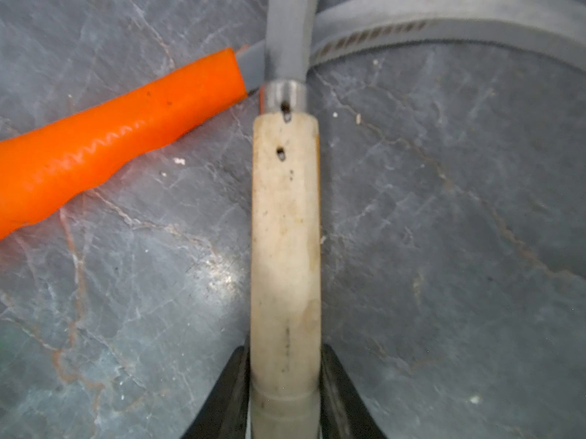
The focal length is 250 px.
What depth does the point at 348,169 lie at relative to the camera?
0.292 ft

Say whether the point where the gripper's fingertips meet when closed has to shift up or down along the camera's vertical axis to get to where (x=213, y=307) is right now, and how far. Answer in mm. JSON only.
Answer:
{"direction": "up", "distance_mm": 18}

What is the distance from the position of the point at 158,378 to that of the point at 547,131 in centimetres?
16.8

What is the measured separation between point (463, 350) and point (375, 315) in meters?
0.04

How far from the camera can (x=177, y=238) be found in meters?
0.09

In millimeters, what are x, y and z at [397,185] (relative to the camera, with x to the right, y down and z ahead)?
(37, -11, 89)

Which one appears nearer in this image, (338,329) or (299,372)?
(299,372)

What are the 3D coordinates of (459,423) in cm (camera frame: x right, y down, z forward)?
(6.4, 7.4, 9.8)

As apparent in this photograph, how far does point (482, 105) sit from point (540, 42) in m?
0.02

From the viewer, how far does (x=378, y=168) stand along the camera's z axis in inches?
3.49

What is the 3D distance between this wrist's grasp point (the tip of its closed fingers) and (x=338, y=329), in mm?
23

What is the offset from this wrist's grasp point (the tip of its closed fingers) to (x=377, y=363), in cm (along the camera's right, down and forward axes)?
(3.6, 0.1, 0.1)

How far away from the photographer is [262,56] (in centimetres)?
8.4

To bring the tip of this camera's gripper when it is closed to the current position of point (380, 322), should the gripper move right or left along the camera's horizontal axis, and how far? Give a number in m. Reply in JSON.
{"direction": "right", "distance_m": 0.036}

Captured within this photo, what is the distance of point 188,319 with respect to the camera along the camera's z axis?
97 millimetres

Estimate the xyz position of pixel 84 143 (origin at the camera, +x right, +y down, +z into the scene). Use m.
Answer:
(-0.067, -0.023, 0.077)

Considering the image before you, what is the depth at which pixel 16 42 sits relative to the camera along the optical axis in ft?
0.29

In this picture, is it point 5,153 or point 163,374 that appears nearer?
point 5,153

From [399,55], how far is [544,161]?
0.196ft

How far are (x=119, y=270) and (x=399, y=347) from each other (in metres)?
0.11

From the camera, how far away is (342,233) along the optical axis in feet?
0.30

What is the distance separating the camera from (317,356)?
0.08 meters

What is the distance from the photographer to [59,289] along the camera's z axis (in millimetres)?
97

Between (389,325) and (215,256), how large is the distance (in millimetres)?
71
